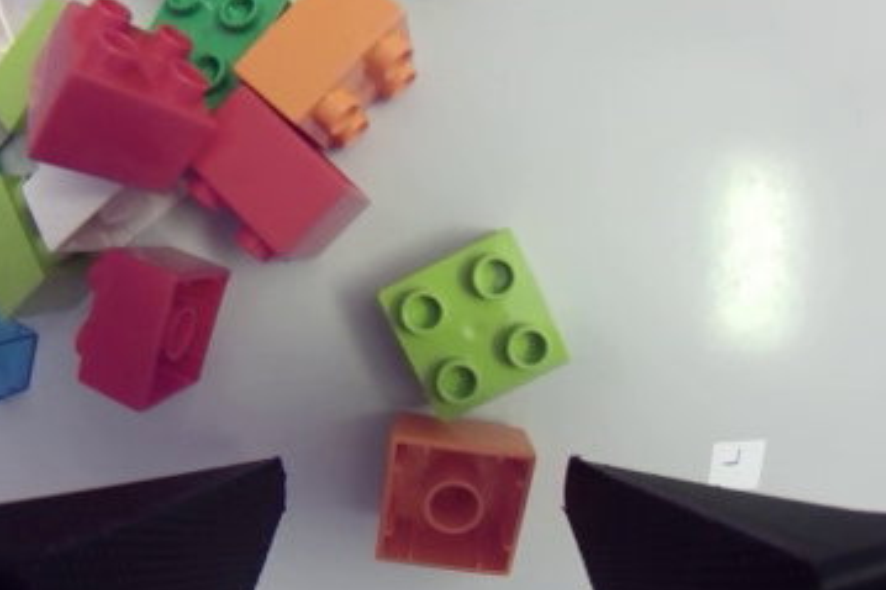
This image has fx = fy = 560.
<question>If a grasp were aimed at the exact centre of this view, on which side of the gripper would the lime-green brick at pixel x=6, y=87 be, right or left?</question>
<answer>left</answer>
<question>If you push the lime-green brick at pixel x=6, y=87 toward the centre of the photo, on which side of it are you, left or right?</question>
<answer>left</answer>
